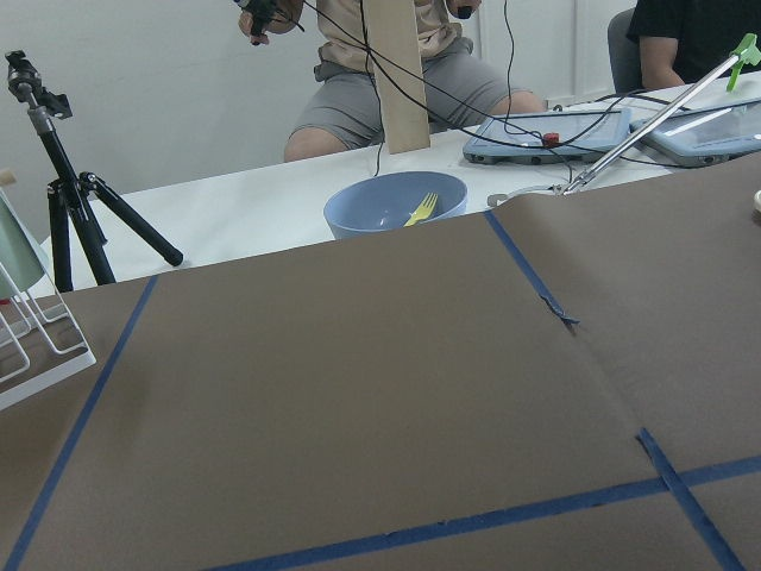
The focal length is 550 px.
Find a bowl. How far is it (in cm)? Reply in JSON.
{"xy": [378, 202], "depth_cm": 81.3}
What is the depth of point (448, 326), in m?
0.47
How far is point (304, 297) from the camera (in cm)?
55.4
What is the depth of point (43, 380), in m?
0.49
